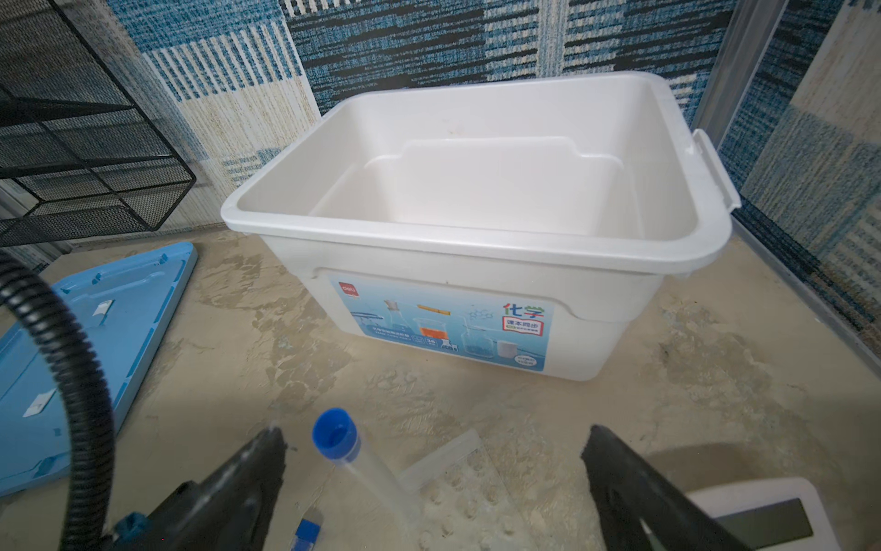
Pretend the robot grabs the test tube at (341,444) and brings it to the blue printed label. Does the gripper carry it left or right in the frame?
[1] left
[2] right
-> 2
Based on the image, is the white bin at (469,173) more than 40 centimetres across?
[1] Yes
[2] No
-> 2
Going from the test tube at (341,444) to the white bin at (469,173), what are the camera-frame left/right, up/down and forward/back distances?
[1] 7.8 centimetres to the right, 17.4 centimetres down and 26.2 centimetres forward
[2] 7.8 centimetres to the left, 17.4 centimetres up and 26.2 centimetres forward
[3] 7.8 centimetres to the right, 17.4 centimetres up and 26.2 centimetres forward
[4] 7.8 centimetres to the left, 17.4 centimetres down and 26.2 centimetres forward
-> 3
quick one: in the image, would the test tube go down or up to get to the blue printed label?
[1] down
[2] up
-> 2
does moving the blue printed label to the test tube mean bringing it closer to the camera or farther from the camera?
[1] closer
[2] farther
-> 1
